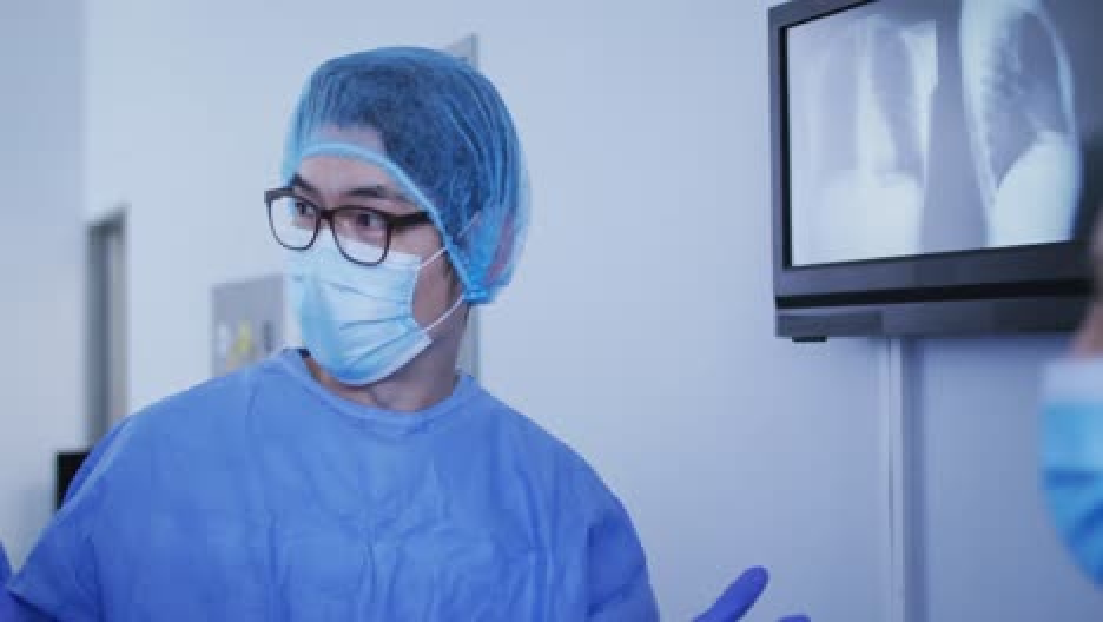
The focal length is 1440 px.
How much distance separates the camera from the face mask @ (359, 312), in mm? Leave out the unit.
1077
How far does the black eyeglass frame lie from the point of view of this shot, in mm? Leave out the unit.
1069
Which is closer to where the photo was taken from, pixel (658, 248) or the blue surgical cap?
blue surgical cap
